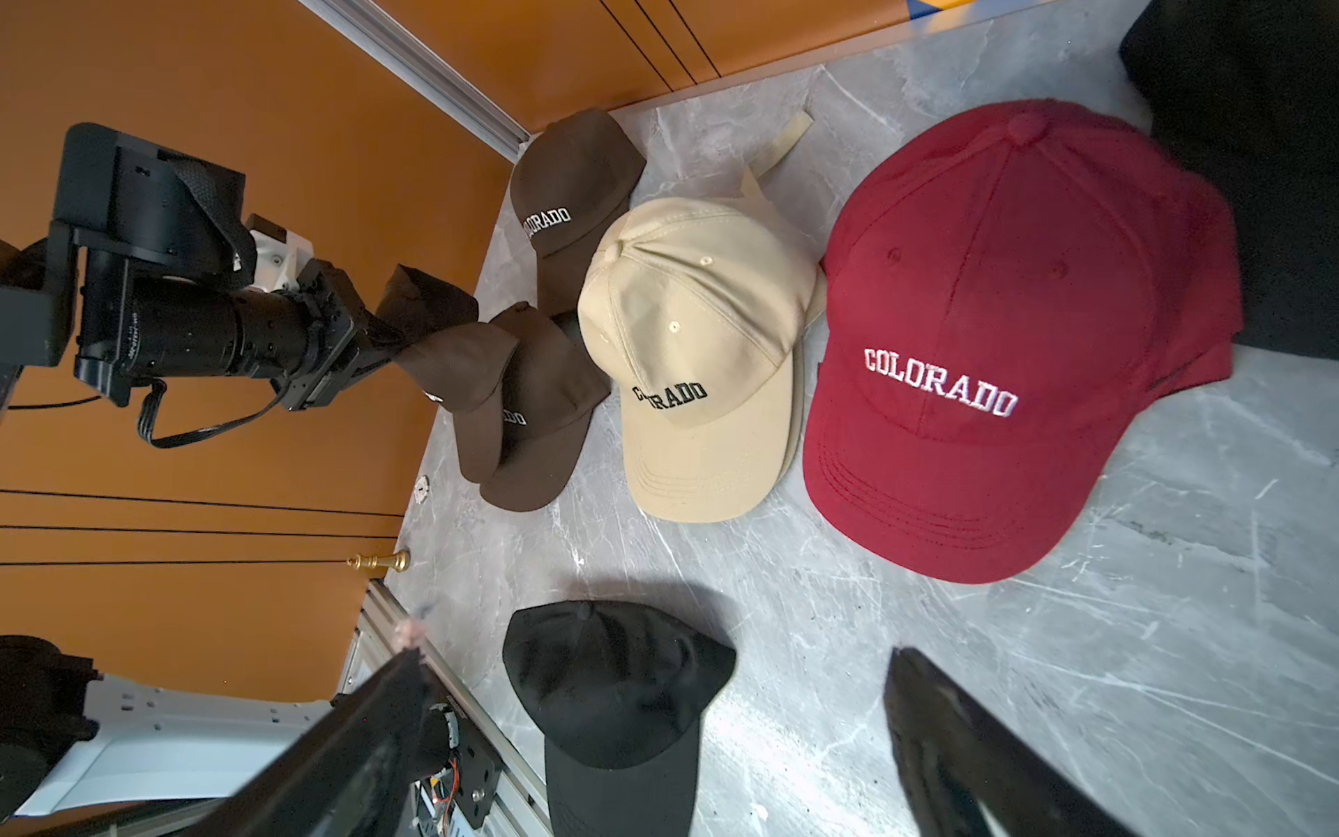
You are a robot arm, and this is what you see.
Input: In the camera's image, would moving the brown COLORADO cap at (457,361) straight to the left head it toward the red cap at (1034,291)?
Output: No.
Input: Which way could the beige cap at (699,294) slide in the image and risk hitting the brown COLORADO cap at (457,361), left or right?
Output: Left.
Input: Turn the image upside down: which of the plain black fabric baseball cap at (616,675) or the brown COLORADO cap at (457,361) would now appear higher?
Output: The plain black fabric baseball cap.
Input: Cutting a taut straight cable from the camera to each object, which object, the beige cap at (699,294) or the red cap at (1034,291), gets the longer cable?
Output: The beige cap.
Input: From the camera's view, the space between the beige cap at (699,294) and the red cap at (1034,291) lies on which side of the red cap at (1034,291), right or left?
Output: Left.
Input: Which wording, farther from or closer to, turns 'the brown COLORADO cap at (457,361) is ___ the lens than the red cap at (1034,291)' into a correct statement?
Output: Farther from.
